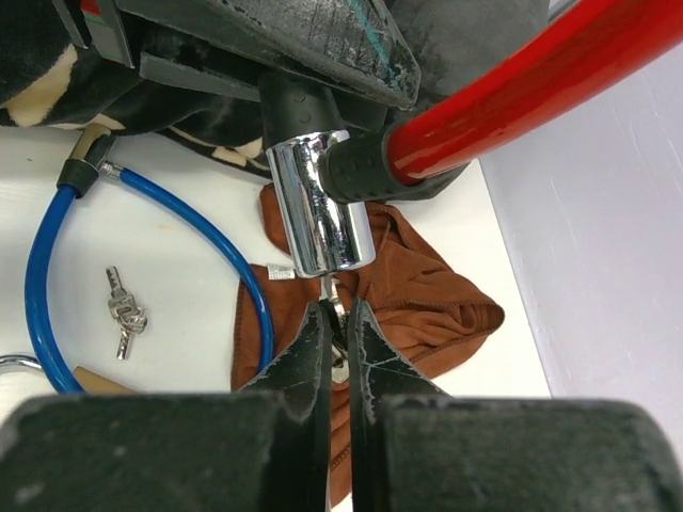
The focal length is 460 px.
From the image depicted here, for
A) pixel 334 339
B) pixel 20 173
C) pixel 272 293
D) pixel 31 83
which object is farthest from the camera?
pixel 272 293

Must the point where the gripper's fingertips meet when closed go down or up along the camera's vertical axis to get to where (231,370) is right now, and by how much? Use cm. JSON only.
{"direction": "down", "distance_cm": 7.6}

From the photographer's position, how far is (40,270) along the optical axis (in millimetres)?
304

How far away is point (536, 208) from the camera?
0.684 m

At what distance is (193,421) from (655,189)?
0.665m

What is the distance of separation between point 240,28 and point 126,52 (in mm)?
42

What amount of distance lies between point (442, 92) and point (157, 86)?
0.791ft

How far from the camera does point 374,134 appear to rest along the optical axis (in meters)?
0.105

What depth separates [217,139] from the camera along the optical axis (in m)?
0.407

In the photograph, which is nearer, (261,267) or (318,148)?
(318,148)

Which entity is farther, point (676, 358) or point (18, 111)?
point (676, 358)

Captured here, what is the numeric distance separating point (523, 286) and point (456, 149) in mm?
643

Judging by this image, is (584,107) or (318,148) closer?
(318,148)

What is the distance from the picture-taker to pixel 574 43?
0.224ft

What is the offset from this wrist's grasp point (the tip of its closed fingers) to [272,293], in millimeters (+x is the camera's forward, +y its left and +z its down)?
(267, 62, 17)

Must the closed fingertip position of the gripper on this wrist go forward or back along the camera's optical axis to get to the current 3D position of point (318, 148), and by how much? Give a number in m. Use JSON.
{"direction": "back", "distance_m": 0.026}

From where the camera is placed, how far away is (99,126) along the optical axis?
1.181ft

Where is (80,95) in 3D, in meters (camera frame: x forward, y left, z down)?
(0.307, 0.173, -0.107)

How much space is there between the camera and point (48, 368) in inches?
11.17

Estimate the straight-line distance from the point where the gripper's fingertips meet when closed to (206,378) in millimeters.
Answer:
249

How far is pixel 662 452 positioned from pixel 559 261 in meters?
0.681

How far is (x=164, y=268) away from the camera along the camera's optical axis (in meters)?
0.374

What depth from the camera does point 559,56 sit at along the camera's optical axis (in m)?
0.070

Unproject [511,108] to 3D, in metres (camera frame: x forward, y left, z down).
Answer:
(0.078, -0.029, -0.025)

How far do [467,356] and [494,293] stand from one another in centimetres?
14.5

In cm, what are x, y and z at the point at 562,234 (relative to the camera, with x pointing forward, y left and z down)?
(64.8, -31.5, -3.1)

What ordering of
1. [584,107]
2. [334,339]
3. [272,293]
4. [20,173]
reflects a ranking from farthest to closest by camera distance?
[584,107], [272,293], [20,173], [334,339]
